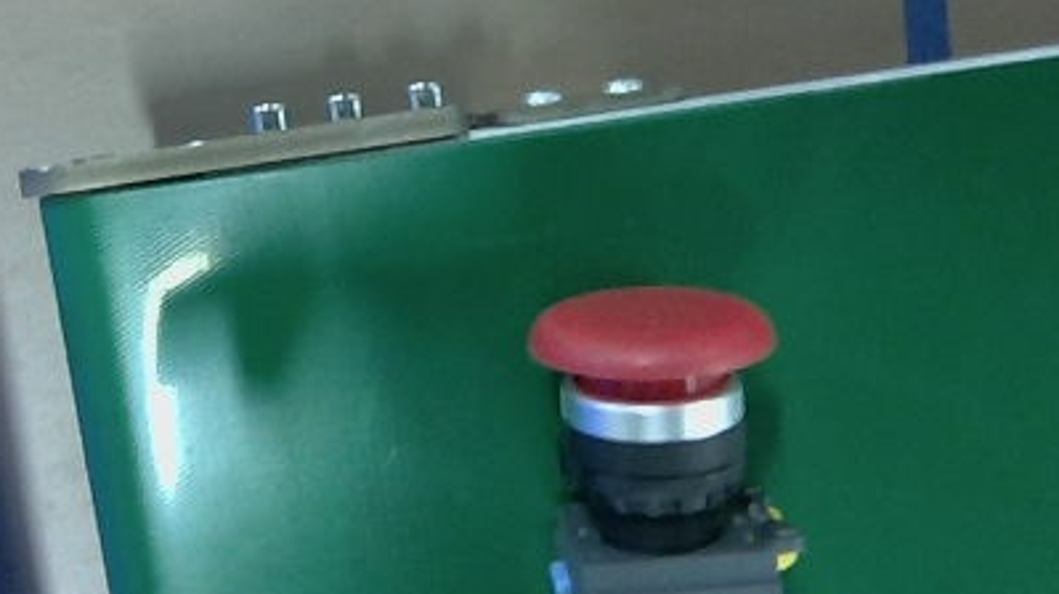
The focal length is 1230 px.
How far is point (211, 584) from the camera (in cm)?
22.8
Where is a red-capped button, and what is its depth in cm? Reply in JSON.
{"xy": [651, 340], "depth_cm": 21.0}
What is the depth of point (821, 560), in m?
0.227
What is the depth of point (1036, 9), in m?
0.283
